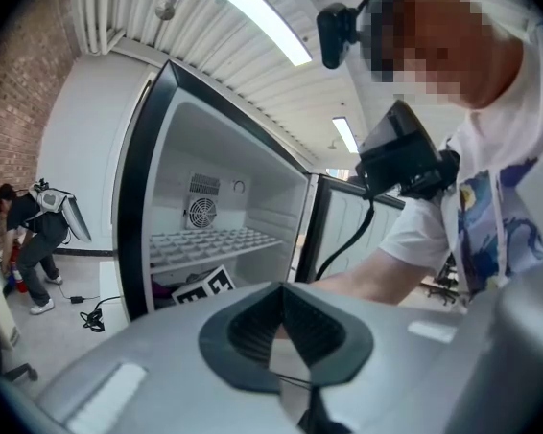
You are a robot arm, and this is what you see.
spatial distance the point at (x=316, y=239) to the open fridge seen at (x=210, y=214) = 290 mm.
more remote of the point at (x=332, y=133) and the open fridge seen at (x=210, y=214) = The point at (x=332, y=133).
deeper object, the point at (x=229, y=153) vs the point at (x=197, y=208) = The point at (x=197, y=208).
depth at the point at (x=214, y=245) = 268 mm.
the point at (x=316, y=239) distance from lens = 374 mm.
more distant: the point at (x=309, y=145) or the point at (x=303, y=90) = The point at (x=309, y=145).
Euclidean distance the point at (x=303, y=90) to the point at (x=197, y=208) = 2285 mm.
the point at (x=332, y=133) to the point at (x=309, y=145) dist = 899 mm.
